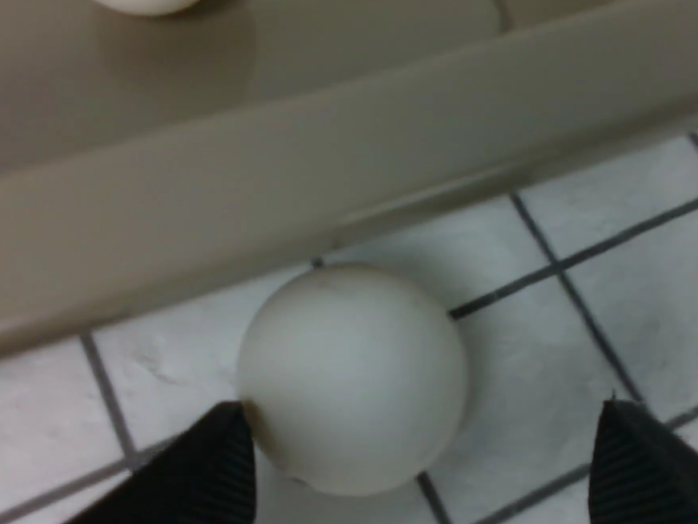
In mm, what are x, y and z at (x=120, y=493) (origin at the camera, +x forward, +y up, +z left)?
(88, -27, 27)

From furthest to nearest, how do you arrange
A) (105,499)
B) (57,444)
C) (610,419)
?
(57,444)
(610,419)
(105,499)

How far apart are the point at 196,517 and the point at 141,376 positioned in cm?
5.3

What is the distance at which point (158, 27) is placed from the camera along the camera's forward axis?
0.169m

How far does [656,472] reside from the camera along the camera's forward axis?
9.1cm

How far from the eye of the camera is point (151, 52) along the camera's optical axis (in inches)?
6.53

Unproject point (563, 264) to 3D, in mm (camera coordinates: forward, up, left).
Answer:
(157, -1, -48)

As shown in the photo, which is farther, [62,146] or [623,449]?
[62,146]

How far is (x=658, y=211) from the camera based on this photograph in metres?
0.166

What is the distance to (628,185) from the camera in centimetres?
16.8

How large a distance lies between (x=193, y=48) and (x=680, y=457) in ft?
0.432

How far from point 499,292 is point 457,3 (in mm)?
77

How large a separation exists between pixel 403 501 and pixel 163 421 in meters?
0.047

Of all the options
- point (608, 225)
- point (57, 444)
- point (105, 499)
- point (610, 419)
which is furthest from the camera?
point (608, 225)

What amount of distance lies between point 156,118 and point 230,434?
82mm

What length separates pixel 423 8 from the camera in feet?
0.590

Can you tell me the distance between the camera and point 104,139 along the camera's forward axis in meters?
0.156

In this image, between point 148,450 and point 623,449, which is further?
point 148,450

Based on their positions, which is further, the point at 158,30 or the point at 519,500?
the point at 158,30

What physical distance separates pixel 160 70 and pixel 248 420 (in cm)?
8.4

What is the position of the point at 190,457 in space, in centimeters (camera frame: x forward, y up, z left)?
(9.5, -2.5, 2.0)

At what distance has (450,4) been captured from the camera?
181mm

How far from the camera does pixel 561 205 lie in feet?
0.538
